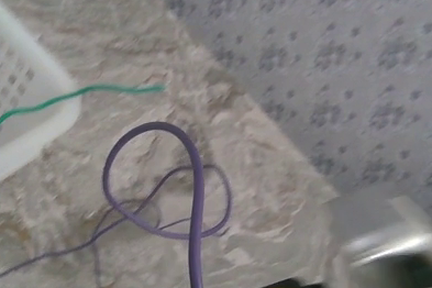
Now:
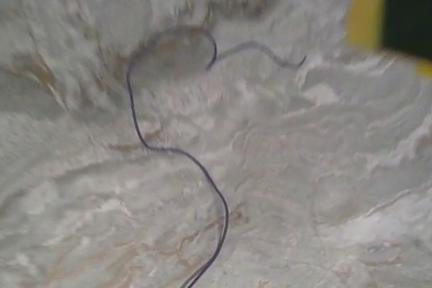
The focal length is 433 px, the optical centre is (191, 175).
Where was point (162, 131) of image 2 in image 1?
[114, 285]
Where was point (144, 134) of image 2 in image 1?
[100, 287]
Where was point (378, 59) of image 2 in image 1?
[281, 229]
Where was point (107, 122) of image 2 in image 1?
[70, 276]
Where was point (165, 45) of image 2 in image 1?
[120, 211]
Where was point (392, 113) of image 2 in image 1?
[291, 273]
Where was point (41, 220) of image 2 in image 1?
out of view
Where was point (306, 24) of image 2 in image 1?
[227, 199]
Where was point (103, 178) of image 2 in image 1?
out of view
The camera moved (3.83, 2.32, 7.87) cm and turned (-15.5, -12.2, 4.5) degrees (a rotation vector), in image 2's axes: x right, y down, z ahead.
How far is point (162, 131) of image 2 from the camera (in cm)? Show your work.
Match in image 1: (114, 285)
Lens distortion: small
Without the rotation = (114, 285) rotated by (15.5, 12.2, -4.5) degrees = (212, 166)
Disparity in x = 212 − 162 = 50 px
Pixels from centre = 212 − 191 = 21 px
Depth = (focal length × move right − pixels from centre × move ahead) ÷ disparity = (433 × 3.83 − 21 × 7.87) ÷ 50 = (1658.39 − 165.27) ÷ 50 = 1493.12 ÷ 50 = 29.9 cm
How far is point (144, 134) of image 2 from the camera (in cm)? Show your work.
Match in image 1: (100, 287)
Lens distortion: small
Without the rotation = (100, 287) rotated by (15.5, 12.2, -4.5) degrees = (199, 169)
Disparity in x = 199 − 144 = 55 px
Pixels from centre = 199 − 191 = 8 px
Depth = (focal length × move right − pixels from centre × move ahead) ÷ disparity = (433 × 3.83 − 8 × 7.87) ÷ 55 = (1658.39 − 62.96) ÷ 55 = 1595.43 ÷ 55 = 29.0 cm
